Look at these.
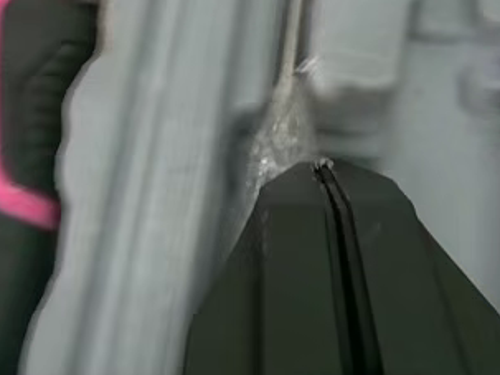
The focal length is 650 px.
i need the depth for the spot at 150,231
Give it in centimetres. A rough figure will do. About 10 centimeters.
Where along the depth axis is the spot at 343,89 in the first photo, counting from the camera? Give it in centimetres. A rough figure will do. About 11 centimeters.
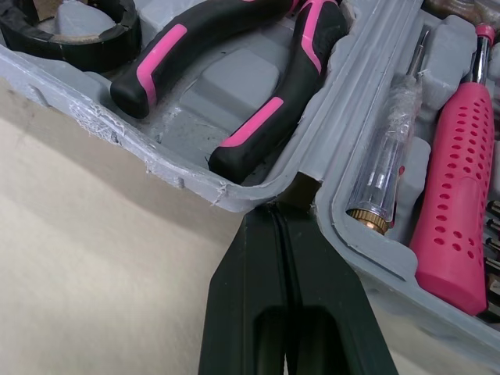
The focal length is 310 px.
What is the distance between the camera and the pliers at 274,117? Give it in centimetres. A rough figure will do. About 10 centimeters.
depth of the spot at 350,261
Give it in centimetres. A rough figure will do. About 8 centimeters.
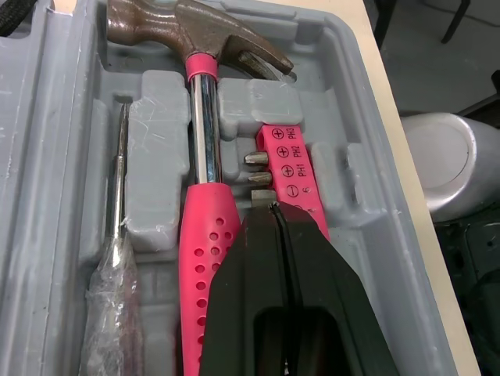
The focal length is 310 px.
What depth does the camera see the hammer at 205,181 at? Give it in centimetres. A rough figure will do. About 10 centimeters.
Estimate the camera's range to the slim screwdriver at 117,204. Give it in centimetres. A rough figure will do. About 9 centimeters.
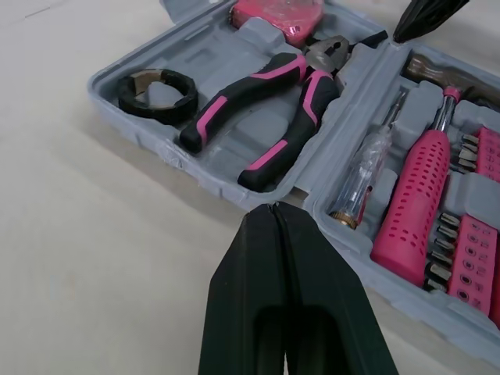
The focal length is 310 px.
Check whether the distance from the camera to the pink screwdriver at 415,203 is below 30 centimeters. Yes.
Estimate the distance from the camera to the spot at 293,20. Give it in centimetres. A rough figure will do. About 22 centimeters.
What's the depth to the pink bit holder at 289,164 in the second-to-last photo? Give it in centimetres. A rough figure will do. About 11 centimeters.
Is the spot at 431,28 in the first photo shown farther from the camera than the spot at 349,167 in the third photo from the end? Yes.
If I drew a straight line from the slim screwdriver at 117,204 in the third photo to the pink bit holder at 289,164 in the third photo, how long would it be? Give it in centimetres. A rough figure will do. About 6 centimeters.
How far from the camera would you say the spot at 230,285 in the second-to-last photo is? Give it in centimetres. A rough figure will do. About 7 centimeters.
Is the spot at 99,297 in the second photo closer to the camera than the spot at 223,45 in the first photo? Yes.
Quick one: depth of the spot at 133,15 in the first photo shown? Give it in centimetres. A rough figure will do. About 11 centimeters.
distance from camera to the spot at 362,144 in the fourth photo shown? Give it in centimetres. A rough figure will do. About 17 centimeters.
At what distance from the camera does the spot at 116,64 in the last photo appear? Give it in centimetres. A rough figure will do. About 17 centimeters.
